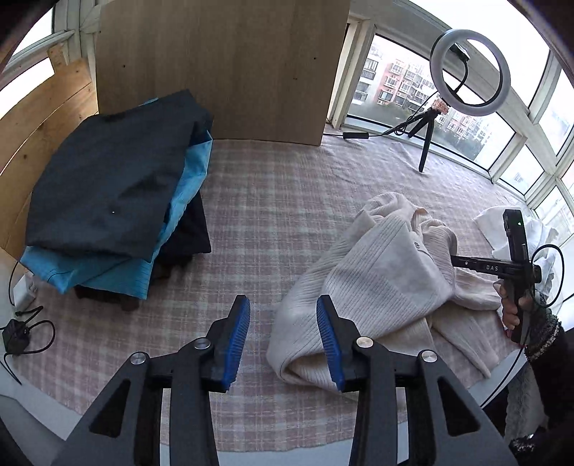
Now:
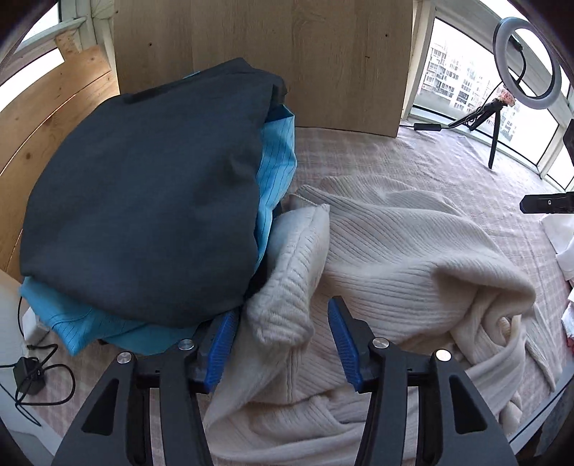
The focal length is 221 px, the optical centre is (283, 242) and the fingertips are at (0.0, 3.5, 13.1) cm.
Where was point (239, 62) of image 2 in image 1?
[183, 94]
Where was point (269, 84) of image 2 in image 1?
[192, 120]
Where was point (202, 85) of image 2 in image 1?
[154, 113]
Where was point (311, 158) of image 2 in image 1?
[237, 166]
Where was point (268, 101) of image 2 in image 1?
[190, 133]
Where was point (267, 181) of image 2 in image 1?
[181, 187]
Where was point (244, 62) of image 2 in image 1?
[187, 93]
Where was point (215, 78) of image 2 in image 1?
[163, 108]
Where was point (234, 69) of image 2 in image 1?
[178, 102]
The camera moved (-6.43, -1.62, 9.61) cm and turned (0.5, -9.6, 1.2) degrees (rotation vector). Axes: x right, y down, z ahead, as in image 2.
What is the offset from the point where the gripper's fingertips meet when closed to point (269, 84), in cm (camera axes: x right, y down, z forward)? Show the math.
Match in image 1: (192, 120)
Lens distortion: noticeable, but triangulation still works here
With the camera's turn undone = (192, 120) rotated by (-0.5, 9.6, -1.2) degrees = (231, 130)
Parallax in y = 130 - 84 = 46 px
Pixels from centre = 130 - 242 = -112 px
Depth = (focal length * move down - pixels from centre * move ahead) / parallax = (221 * (-1.62) - (-112) * 9.61) / 46 = (-358.02 - (-1076.32)) / 46 = 718.3 / 46 = 15.6 cm
Right of the camera ≈ -1.2 cm
Down from the camera ≈ -13.8 cm
Offset = (right, down, depth) - fingertips = (-1.2, -13.8, 15.6) - (0.0, 3.5, 13.1) = (-1.2, -17.3, 2.5) cm
Between the fingers? no
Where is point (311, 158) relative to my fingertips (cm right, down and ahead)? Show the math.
Match in image 1: (237, 166)
Lens distortion: too large to triangulate
Depth by eye ≈ 31.0 cm
Right of the camera ≈ 4.1 cm
Down from the camera ≈ -12.5 cm
Offset = (right, down, depth) - fingertips = (4.1, -12.5, 31.0) - (0.0, 3.5, 13.1) = (4.1, -16.0, 17.9) cm
Between the fingers? no
